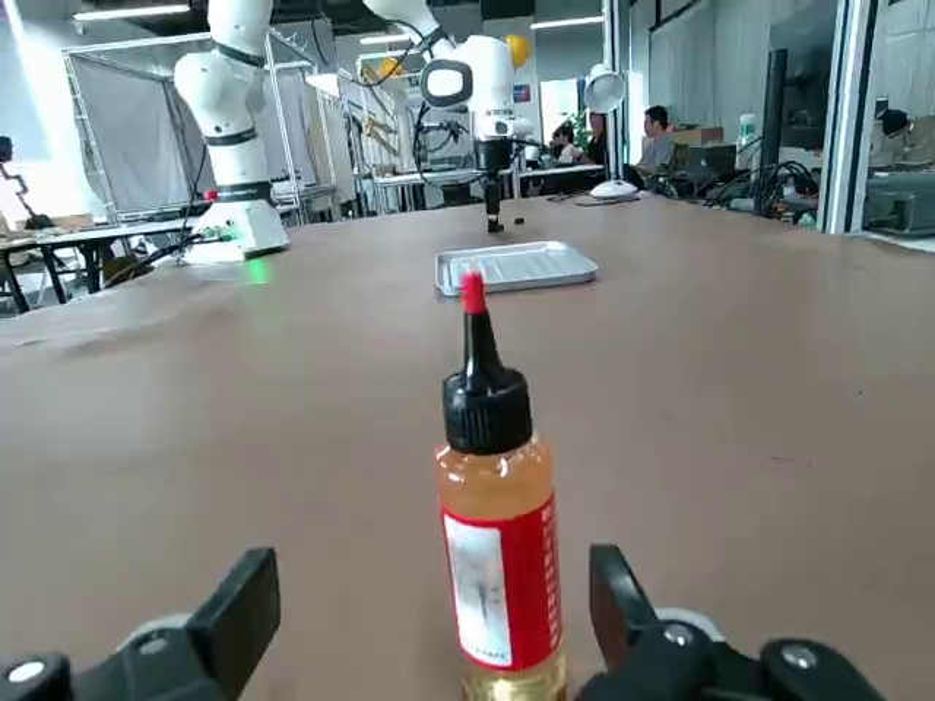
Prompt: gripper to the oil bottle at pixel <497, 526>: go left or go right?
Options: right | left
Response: right

